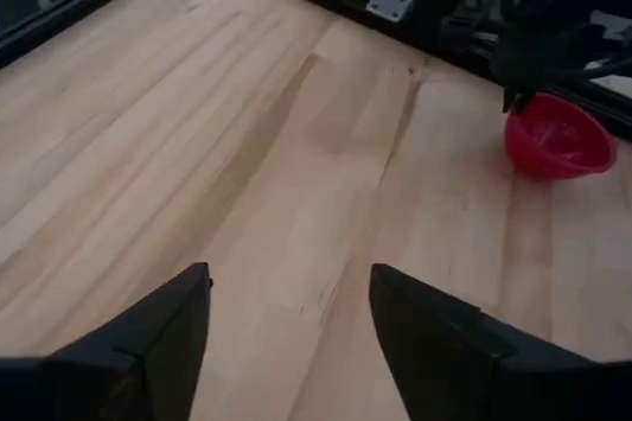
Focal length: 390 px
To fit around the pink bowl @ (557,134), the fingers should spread 12.1 centimeters.
